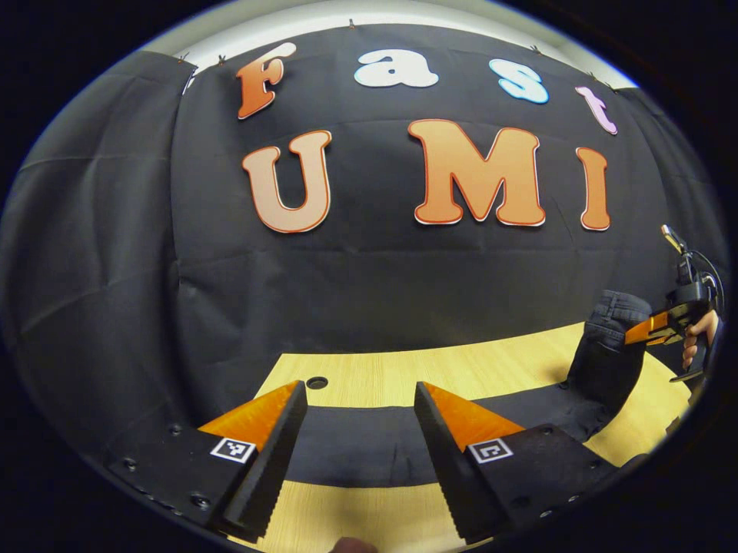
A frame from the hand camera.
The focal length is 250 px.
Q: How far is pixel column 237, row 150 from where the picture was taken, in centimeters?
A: 55.1 centimeters.
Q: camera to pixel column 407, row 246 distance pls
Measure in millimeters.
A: 602 millimeters.
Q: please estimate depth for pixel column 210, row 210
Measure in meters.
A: 0.600 meters.
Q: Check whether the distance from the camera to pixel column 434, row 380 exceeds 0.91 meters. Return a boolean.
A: False
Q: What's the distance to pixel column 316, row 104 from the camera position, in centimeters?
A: 50.0 centimeters.
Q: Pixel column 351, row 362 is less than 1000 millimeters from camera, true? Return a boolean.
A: True
